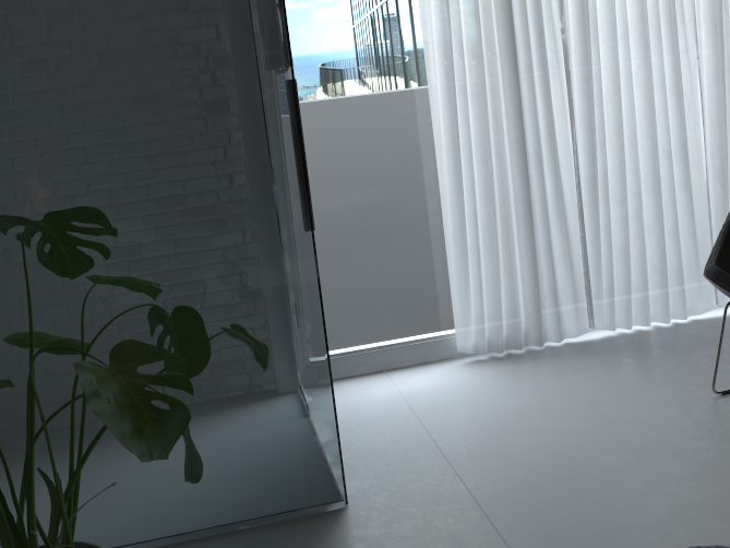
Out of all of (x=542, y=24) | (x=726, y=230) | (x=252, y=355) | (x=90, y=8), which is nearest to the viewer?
(x=90, y=8)

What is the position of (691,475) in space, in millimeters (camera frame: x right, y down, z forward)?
(953, 585, 2832)

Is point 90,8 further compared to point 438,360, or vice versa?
point 438,360

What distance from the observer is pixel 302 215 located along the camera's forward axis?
9.05 ft

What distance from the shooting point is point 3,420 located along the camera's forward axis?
272 cm

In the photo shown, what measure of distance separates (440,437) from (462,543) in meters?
0.75

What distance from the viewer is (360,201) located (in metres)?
4.06

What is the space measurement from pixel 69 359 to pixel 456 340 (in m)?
1.84

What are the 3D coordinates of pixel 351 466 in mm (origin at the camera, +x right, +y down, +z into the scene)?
(-40, 625, 3225)

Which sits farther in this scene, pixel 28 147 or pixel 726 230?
pixel 726 230

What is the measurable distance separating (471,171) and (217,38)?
5.29 feet

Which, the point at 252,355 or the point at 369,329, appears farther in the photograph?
the point at 369,329

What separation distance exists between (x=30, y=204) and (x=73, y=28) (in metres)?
0.48

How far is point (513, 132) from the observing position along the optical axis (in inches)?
158

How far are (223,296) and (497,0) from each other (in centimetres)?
191

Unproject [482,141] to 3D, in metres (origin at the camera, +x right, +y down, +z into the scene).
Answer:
(0.49, -0.55, 3.96)

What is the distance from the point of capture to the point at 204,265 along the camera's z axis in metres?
2.73

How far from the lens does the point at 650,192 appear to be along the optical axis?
4.16 m

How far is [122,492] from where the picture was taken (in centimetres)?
281

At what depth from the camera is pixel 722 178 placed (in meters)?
4.18

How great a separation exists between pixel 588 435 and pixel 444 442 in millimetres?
482

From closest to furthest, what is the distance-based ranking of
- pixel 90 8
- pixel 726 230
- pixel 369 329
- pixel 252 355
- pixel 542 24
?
pixel 90 8, pixel 252 355, pixel 726 230, pixel 542 24, pixel 369 329

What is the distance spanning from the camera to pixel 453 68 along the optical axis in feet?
12.6
